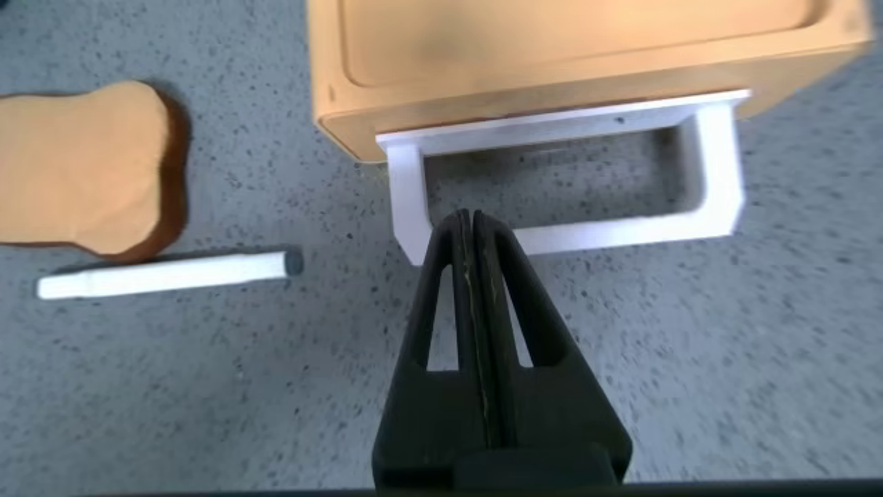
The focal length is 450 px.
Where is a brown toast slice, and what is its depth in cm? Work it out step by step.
Position in the image: (83, 187)
Edge pixels: (95, 91), (95, 253)
Apparent size = 253 - 91 = 162 px
True size ≈ 8.8 cm
Depth = focal length * true size / apparent size = 450 * 8.8 / 162 = 24.4 cm
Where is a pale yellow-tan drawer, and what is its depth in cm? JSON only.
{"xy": [552, 62], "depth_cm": 15.7}
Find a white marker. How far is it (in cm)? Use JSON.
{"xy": [166, 274], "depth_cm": 23.5}
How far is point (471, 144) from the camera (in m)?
0.20
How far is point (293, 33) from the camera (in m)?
0.25
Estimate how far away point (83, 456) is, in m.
0.25
